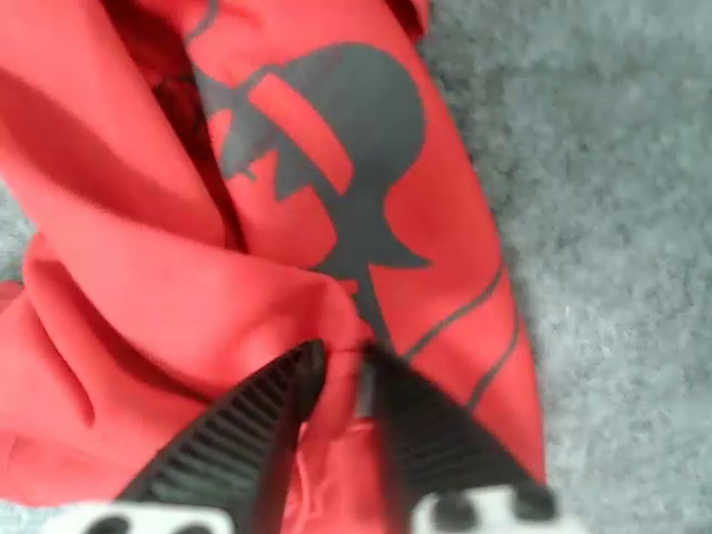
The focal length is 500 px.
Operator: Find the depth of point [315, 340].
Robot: ~125 mm.
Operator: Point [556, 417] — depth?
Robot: ~168 mm.
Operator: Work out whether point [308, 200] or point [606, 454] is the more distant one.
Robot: Point [606, 454].
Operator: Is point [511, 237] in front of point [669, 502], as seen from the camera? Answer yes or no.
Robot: Yes.
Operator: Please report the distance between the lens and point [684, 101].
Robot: ~136 mm.
